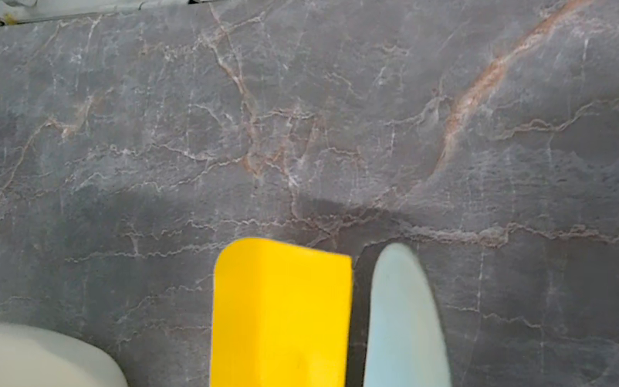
I need to know: is pixel (136, 56) over 10 centimetres from the camera? -> yep
Is the yellow wooden-handled shovel at pixel (282, 378) nearer the camera than pixel (311, 132) is? -> yep
What's the range from the camera to pixel (219, 321)? Report lengths in centimeters. Just the number. -> 20.6
Which is the more distant of pixel (577, 61) and pixel (48, 215)? -> pixel (48, 215)
Find the distance between pixel (422, 6) and the camera. Report lengths in centimeters. Just the number. -> 20.7
